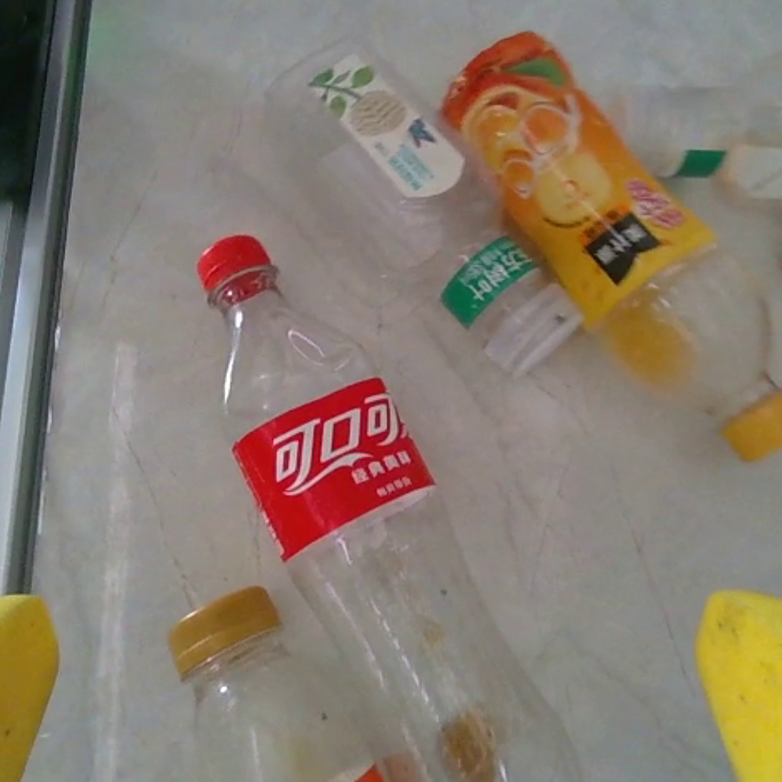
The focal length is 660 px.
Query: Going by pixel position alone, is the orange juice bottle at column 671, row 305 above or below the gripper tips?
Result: above
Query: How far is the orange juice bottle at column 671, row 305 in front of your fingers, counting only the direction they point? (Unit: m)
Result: 0.175m
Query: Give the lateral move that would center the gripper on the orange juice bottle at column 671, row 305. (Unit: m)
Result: 0.117m to the right
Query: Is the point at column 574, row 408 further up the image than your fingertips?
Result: yes
